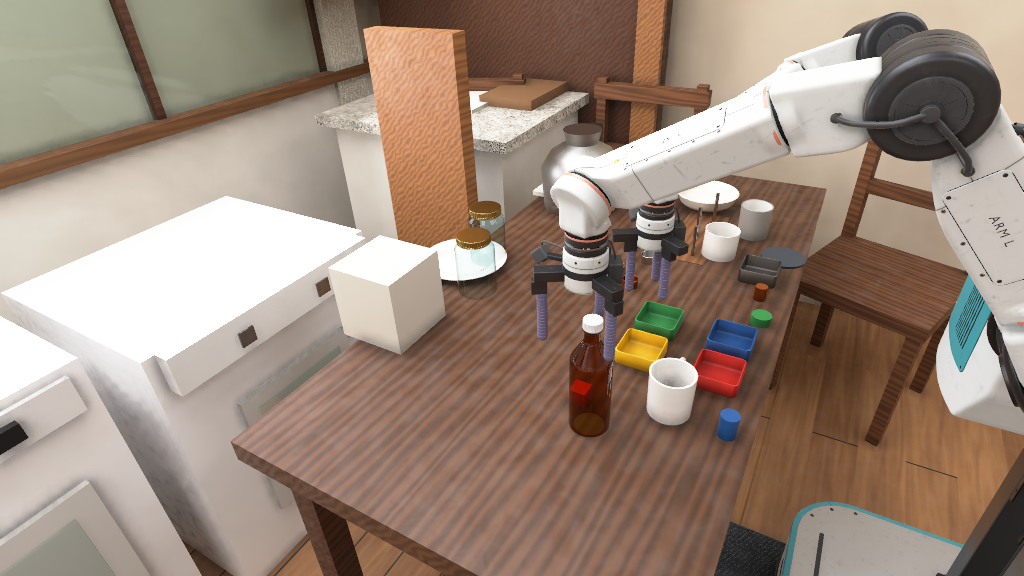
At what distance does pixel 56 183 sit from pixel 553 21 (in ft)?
6.185

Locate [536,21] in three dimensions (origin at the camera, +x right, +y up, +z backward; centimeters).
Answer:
(10.2, 111.4, -241.6)

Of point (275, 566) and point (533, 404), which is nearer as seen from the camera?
point (533, 404)

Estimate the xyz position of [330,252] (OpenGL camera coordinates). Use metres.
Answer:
(-0.488, 0.095, -1.553)

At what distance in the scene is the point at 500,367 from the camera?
1.231 m

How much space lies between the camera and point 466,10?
255.1 centimetres

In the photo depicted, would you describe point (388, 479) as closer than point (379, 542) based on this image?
Yes

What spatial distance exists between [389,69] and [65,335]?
1.089 m

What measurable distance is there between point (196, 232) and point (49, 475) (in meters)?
0.802

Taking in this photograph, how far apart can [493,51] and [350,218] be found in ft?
3.783

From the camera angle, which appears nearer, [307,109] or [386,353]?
[386,353]

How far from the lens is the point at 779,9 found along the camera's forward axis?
2180 mm

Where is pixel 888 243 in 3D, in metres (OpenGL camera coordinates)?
(1.553, 0.184, -2.384)

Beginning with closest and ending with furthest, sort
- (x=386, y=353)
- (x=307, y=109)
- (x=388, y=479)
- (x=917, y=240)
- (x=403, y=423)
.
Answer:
(x=388, y=479) → (x=403, y=423) → (x=386, y=353) → (x=917, y=240) → (x=307, y=109)

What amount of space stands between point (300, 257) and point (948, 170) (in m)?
1.386

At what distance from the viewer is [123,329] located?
1.287 meters

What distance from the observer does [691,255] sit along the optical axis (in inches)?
62.61

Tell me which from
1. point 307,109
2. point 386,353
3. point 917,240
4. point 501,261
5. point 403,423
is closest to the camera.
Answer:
point 403,423

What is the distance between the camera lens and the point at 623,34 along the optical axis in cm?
226.6

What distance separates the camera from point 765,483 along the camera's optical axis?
1848 millimetres

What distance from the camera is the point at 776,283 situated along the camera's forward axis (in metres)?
1.460

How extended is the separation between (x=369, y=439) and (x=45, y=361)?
61.6cm

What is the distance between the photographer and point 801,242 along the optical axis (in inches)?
64.29
